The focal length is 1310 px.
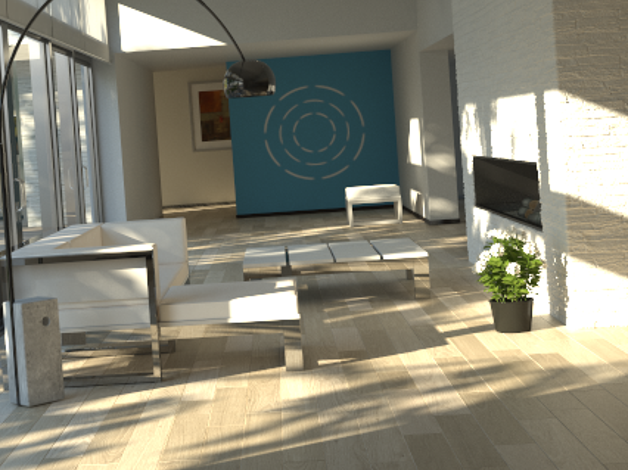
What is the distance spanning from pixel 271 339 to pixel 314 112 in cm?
1100

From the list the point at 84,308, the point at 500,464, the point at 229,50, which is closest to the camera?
the point at 500,464

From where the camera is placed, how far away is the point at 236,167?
18.2 m

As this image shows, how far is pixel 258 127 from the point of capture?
18.2 metres

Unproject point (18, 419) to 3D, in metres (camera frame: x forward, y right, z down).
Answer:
(5.64, -1.29, 0.80)

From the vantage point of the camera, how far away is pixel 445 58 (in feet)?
48.5

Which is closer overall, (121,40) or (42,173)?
(42,173)

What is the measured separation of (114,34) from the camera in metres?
14.6

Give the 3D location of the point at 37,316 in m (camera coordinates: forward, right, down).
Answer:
(5.89, -1.26, 0.37)

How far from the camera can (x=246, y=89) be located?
22.4 ft

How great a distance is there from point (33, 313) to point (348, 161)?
12.6 m

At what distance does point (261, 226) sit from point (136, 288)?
10146mm

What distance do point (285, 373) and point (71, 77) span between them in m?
7.00

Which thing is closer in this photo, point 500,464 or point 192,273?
point 500,464

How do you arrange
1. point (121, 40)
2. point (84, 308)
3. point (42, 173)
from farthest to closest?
point (121, 40) > point (42, 173) > point (84, 308)

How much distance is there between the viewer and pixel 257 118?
1818 cm

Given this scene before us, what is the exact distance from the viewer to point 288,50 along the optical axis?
16721mm

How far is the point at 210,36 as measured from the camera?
1466cm

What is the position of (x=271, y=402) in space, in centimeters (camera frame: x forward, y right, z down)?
(571, -19, 73)

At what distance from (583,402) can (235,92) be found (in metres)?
2.51

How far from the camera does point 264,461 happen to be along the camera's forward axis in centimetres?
471

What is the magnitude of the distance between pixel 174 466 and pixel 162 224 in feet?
12.4

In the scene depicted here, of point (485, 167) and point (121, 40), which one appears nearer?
point (485, 167)
